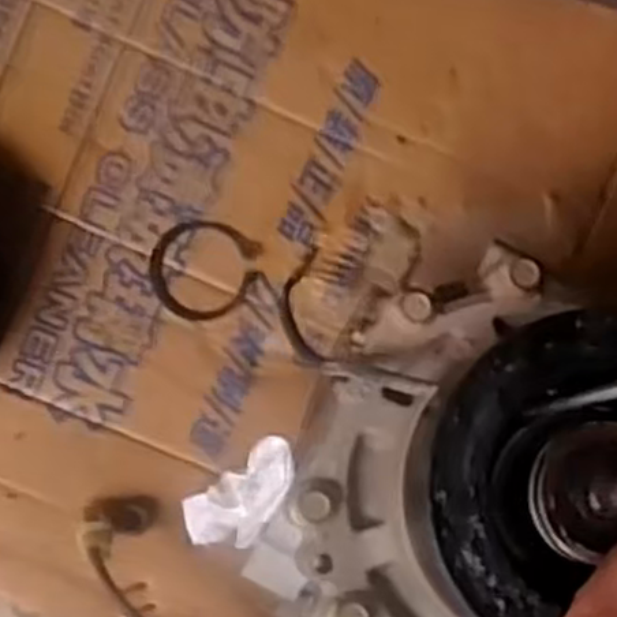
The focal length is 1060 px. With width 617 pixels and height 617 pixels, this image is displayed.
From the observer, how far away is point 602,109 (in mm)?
431

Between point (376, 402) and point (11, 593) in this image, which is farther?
point (11, 593)

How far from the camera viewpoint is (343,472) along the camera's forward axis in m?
0.295

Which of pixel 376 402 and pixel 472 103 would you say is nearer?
pixel 376 402

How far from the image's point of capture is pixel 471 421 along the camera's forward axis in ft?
0.802

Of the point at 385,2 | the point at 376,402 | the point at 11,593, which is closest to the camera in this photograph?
the point at 376,402

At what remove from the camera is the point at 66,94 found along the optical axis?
410 millimetres

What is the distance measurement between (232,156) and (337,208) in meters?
0.045

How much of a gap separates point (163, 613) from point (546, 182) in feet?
0.738

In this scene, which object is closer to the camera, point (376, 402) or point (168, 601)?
point (376, 402)

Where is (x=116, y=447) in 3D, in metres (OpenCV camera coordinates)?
(-0.074, 0.053, 0.400)

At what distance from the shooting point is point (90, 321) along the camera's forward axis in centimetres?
40.4

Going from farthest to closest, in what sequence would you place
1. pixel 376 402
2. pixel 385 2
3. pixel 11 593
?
1. pixel 385 2
2. pixel 11 593
3. pixel 376 402

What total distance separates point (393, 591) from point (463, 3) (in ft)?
0.792

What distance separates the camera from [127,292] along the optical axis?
0.406m

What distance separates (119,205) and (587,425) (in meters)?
0.221

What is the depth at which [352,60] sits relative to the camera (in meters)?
0.421

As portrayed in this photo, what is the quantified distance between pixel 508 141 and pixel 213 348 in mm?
141

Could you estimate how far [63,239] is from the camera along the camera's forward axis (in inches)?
15.91

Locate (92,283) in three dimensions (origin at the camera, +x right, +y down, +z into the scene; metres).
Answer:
(-0.083, -0.009, 0.405)

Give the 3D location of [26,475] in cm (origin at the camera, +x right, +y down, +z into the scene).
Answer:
(-10.6, 6.3, 39.1)

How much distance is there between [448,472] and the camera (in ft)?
0.793
